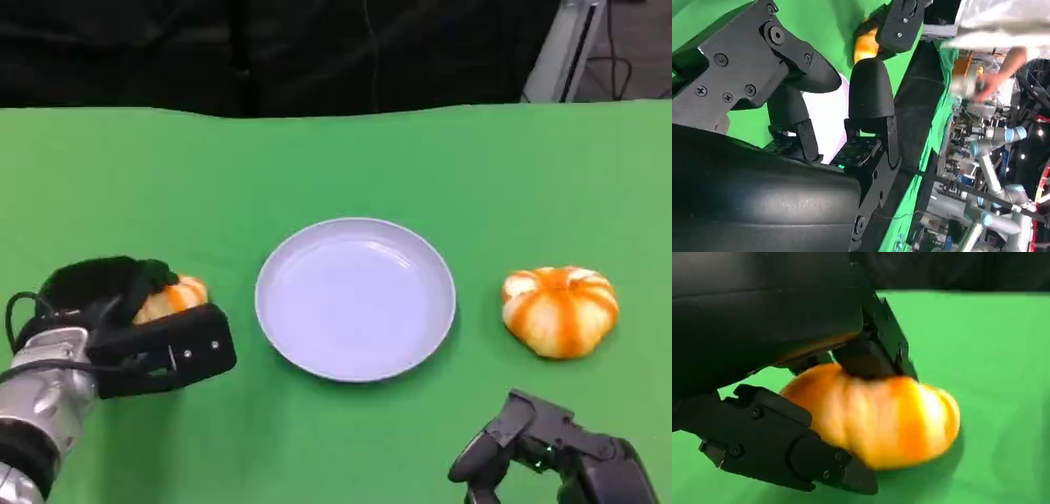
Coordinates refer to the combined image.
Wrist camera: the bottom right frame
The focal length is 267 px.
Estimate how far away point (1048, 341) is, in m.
0.228
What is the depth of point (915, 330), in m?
0.291
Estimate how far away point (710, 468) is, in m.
0.172
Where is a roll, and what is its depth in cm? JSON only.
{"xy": [874, 417], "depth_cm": 12.1}
